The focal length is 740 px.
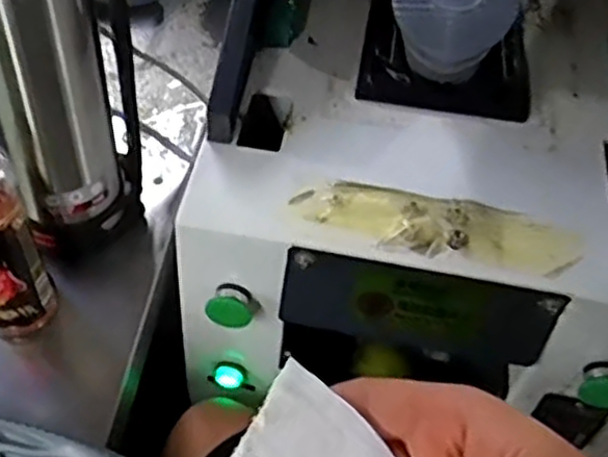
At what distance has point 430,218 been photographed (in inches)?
22.98

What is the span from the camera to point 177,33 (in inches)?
37.46

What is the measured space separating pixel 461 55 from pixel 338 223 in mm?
179

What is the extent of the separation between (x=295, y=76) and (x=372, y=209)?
17.1cm

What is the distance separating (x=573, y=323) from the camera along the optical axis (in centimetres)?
58.7

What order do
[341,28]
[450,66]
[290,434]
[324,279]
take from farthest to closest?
[341,28]
[450,66]
[324,279]
[290,434]

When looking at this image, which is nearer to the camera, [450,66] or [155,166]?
[450,66]

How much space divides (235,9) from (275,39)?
0.075 m

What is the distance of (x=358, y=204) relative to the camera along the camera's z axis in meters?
0.590

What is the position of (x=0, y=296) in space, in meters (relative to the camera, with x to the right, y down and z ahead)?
(-0.261, 0.058, 0.607)

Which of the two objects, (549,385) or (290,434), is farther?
(549,385)

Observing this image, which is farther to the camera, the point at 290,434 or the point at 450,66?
the point at 450,66

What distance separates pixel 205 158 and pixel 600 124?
350 millimetres

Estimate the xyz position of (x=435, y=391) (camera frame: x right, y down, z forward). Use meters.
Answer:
(0.046, 0.059, 0.275)

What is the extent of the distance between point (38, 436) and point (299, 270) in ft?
0.748

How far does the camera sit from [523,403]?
67.5 cm

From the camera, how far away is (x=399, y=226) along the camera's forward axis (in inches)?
22.71

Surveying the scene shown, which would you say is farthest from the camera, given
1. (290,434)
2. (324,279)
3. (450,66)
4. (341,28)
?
(341,28)

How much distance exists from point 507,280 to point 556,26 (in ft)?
1.077

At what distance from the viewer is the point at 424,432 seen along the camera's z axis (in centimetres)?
27.0

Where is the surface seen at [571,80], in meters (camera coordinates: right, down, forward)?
(0.246, -0.138, 0.725)

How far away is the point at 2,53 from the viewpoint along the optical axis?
54.6cm

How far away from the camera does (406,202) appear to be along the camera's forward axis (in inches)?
23.22
